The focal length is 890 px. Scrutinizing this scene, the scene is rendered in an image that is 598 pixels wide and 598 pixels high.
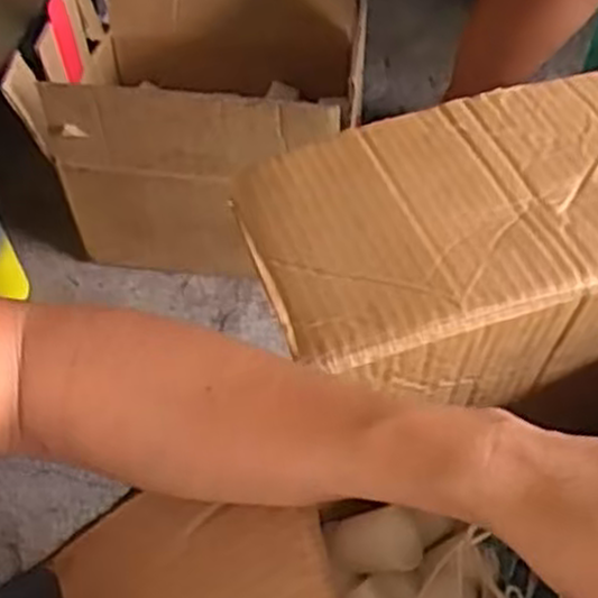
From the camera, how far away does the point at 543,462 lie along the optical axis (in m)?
0.314

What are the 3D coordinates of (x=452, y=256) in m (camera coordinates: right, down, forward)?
(0.075, -0.021, 0.436)

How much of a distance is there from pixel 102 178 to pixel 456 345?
82.1 centimetres

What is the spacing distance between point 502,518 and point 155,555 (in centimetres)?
18.0

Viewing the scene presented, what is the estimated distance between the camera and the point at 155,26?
50.85 inches

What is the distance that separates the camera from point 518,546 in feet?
0.998

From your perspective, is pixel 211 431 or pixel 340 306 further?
pixel 340 306

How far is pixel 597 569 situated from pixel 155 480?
179mm

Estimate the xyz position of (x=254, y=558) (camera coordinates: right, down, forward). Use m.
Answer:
(-0.019, 0.108, 0.375)

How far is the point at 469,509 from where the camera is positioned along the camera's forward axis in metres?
0.313

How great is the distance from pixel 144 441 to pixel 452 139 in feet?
0.821

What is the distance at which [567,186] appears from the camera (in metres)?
0.465

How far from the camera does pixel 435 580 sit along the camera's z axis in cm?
53.4

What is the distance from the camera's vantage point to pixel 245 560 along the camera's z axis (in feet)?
1.240

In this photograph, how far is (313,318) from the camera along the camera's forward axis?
418 mm

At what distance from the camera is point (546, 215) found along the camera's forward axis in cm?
45.3

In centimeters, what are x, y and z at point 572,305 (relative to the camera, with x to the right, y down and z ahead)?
(13.2, 0.3, 43.3)

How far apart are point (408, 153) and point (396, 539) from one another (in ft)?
0.755

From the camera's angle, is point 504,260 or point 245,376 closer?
point 245,376

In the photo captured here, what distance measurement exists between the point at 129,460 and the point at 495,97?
301mm
